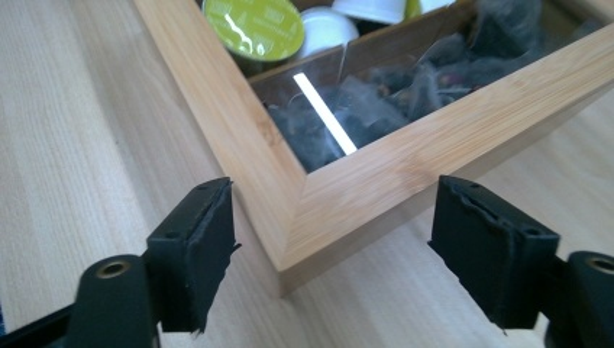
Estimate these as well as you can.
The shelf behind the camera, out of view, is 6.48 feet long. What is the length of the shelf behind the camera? The shelf is 6.48 feet long.
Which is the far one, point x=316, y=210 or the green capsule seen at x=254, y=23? The green capsule seen at x=254, y=23
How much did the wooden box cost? Can't tell from the photo.
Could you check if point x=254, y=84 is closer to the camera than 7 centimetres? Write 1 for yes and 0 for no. 0
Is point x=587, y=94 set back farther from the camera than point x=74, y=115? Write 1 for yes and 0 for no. 0
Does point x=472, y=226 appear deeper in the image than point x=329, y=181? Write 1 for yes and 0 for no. 0
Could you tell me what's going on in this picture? Two black gripper fingers are positioned near the corner of a wooden-framed box that holds capsules and dark sachets on a light wood-grain surface.
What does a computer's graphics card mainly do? It processes and renders the images shown on the screen.
